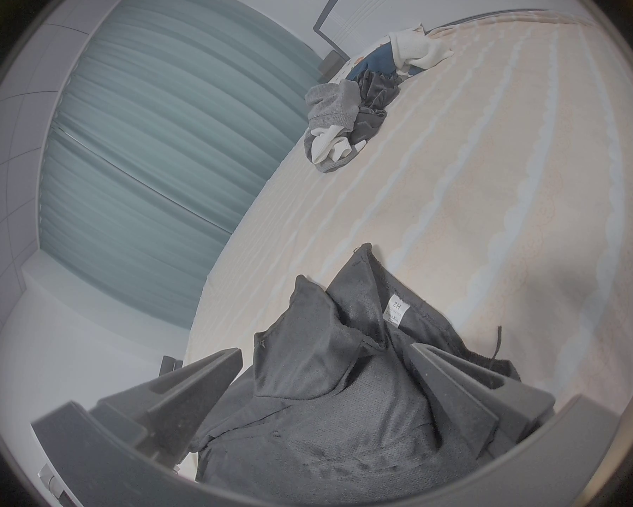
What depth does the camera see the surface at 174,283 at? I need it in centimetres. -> 170.7 centimetres.
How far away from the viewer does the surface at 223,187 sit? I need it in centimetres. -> 140.9 centimetres.
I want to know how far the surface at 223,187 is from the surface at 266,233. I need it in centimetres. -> 118.7 centimetres.
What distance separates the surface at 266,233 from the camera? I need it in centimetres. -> 54.3 centimetres.
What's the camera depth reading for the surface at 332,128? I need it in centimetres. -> 30.2 centimetres.
